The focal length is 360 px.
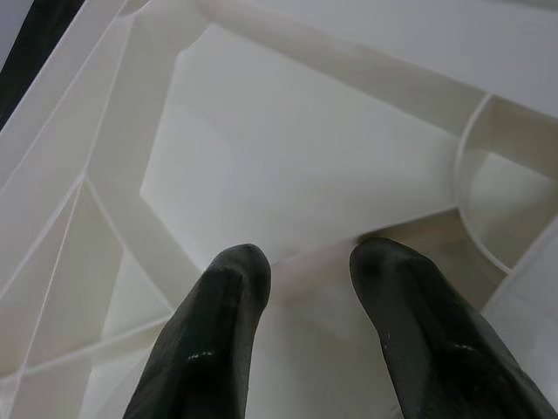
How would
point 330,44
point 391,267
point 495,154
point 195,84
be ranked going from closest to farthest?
point 391,267, point 495,154, point 330,44, point 195,84

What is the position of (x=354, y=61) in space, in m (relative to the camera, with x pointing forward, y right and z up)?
(0.137, 0.029, 0.059)

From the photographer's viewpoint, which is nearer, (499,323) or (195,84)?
(499,323)

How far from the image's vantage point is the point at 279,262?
127 mm

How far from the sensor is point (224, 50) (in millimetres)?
189

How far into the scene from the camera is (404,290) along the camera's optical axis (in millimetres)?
70

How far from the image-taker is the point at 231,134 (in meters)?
0.169

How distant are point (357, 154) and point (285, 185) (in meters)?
0.031

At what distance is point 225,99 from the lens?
17.8 cm

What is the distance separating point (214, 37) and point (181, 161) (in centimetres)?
7.5

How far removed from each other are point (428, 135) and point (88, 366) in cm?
17.3

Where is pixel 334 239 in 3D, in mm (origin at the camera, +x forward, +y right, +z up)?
(120, 18, -9)

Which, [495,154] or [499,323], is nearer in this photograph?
[499,323]

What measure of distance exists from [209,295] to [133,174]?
5.56 inches

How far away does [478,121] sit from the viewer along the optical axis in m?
0.103

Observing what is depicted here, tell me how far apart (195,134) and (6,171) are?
11.6 cm

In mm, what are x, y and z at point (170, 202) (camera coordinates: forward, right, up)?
(174, -55, 5)

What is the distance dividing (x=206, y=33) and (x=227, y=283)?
17.5 centimetres

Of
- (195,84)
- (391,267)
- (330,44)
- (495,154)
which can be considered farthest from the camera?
(195,84)

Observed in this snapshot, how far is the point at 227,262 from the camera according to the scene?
8.2cm

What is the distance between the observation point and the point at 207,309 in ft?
0.215

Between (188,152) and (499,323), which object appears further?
(188,152)

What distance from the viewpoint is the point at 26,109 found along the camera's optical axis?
8.29 inches
